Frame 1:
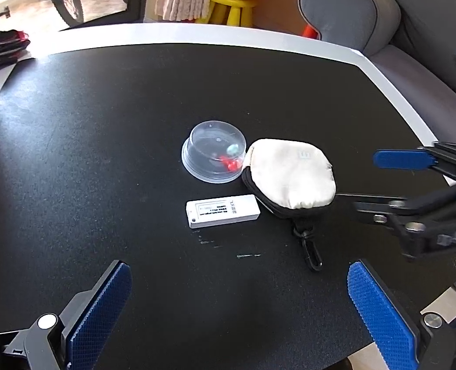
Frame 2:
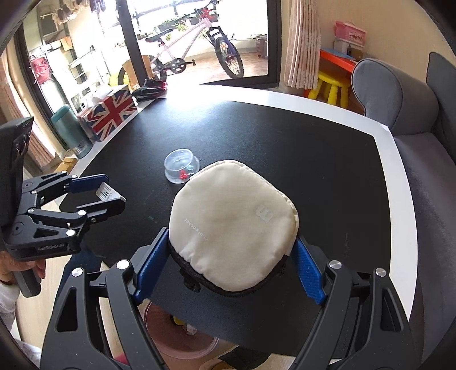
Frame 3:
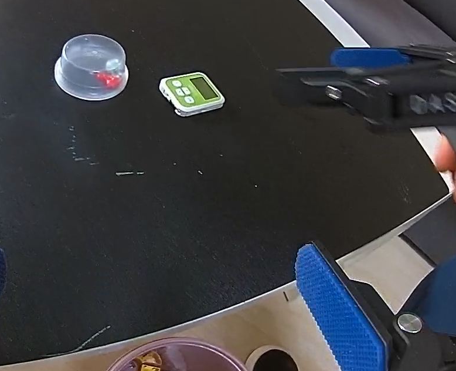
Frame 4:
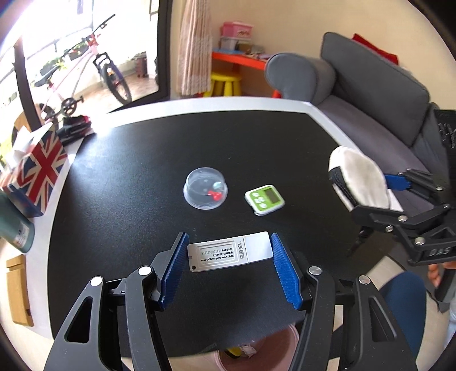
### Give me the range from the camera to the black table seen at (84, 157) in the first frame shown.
The camera sees the black table seen at (84, 157) in the first frame shown at a depth of 0.222 meters.

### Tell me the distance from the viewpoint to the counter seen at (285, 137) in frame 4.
The counter seen at (285, 137) in frame 4 is at a depth of 0.359 meters.

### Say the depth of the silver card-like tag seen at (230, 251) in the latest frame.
The camera depth at the silver card-like tag seen at (230, 251) in the latest frame is 0.111 meters.

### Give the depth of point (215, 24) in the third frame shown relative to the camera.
The camera depth at point (215, 24) in the third frame shown is 0.379 meters.

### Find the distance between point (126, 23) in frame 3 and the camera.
The depth of point (126, 23) in frame 3 is 0.323 meters.

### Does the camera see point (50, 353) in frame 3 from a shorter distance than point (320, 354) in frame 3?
yes

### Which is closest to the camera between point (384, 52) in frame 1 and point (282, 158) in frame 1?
Checking point (384, 52) in frame 1 against point (282, 158) in frame 1, the one with less depth is point (282, 158) in frame 1.

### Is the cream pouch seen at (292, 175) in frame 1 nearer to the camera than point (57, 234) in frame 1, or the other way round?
Of point (57, 234) in frame 1 and the cream pouch seen at (292, 175) in frame 1, the lower depth value goes to point (57, 234) in frame 1.

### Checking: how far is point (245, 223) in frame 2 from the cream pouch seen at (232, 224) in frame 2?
The straight-line distance between point (245, 223) in frame 2 and the cream pouch seen at (232, 224) in frame 2 is 0.007 meters.

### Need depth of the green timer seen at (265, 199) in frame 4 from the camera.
From the lens, the green timer seen at (265, 199) in frame 4 is about 0.241 meters away.

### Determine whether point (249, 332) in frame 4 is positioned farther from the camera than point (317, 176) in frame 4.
no

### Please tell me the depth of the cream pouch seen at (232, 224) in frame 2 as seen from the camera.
The camera depth at the cream pouch seen at (232, 224) in frame 2 is 0.103 meters.

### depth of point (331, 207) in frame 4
The distance between the lens and point (331, 207) in frame 4 is 0.255 meters.

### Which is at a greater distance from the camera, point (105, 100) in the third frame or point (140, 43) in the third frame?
Of point (105, 100) in the third frame and point (140, 43) in the third frame, the more remote from the camera is point (140, 43) in the third frame.

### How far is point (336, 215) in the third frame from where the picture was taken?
The camera is separated from point (336, 215) in the third frame by 0.283 meters.

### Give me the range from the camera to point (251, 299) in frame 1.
From where the picture was taken, point (251, 299) in frame 1 is about 0.180 meters away.

